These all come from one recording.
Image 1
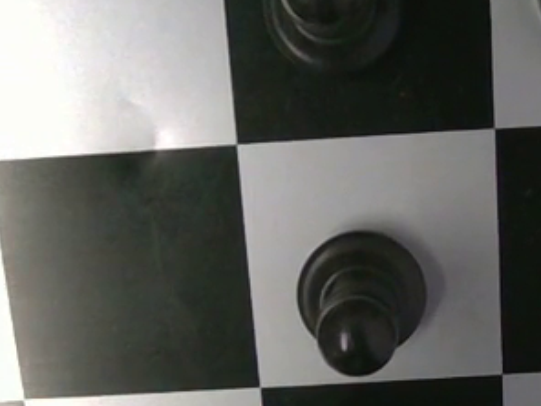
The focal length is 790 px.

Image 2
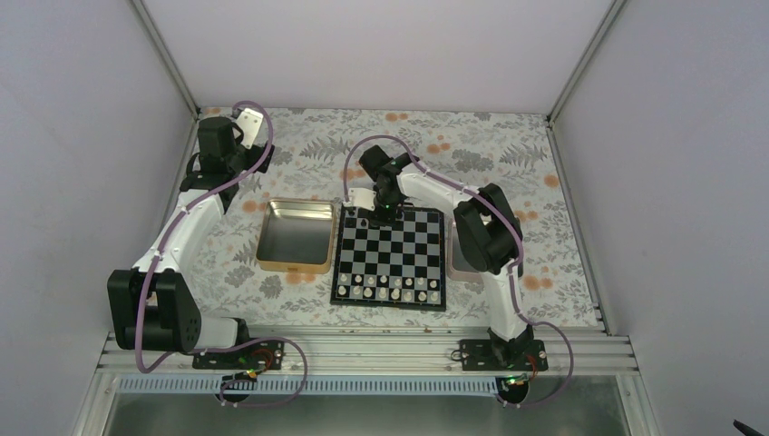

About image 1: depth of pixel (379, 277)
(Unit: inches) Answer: 3.5 in
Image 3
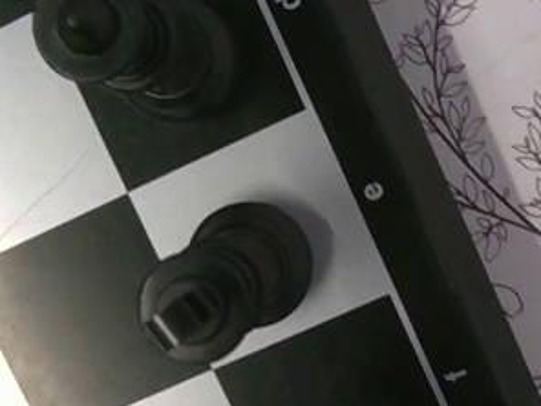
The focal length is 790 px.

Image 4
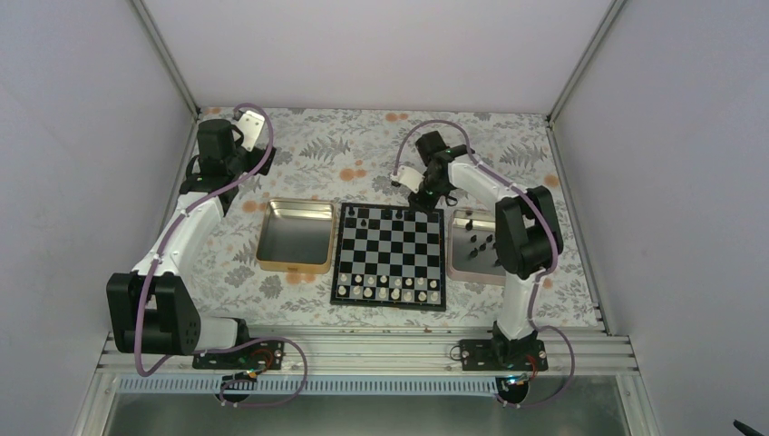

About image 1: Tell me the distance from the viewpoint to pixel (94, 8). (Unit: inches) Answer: 3.9 in
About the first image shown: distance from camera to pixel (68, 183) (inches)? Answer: 4.0 in
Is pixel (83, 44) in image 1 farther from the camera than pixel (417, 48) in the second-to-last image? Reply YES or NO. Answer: NO
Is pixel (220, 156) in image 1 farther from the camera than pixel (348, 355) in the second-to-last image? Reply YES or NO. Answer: NO
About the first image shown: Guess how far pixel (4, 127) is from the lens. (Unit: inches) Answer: 4.0 in
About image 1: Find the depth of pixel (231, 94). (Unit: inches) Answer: 3.8 in
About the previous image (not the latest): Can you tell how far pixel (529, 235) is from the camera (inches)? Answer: 5.3 in
